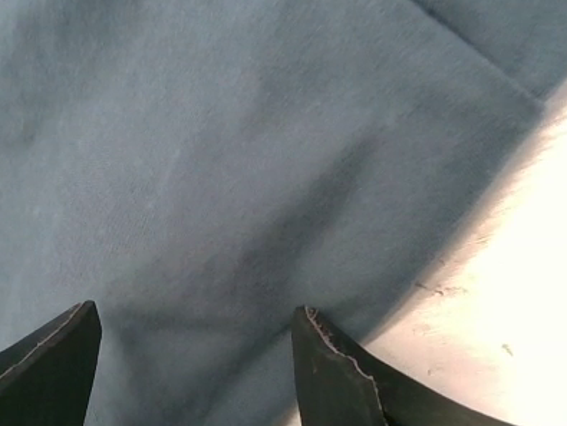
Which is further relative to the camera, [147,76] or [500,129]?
[147,76]

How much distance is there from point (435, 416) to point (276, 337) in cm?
7.7

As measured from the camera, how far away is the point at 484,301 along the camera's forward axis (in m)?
0.136

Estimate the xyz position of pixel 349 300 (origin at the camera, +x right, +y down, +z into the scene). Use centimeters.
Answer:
(1.7, 2.3, 14.7)

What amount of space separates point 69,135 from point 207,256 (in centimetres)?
6.1

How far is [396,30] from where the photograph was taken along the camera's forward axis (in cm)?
14.4

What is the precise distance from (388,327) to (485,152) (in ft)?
0.157

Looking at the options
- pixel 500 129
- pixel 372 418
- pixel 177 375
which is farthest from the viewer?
pixel 177 375

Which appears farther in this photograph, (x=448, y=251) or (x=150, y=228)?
(x=150, y=228)

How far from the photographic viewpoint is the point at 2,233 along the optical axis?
183mm

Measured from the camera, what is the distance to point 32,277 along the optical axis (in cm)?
17.8

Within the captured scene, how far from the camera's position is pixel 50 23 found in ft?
0.542

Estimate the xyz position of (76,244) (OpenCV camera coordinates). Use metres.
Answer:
(-0.065, 0.010, 0.170)

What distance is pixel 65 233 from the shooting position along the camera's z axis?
6.77 inches

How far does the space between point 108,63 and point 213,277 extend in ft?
0.234

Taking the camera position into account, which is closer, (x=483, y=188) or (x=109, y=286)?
(x=483, y=188)

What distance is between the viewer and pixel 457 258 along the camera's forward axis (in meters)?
0.138

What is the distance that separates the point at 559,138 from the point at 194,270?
9.4 cm

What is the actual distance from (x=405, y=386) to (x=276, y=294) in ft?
0.206

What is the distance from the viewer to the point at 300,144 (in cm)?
15.0

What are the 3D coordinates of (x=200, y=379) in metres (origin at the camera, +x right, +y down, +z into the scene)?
(-0.024, 0.049, 0.160)

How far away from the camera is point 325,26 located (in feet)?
0.488

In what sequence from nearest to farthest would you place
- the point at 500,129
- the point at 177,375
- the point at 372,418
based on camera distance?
the point at 372,418, the point at 500,129, the point at 177,375
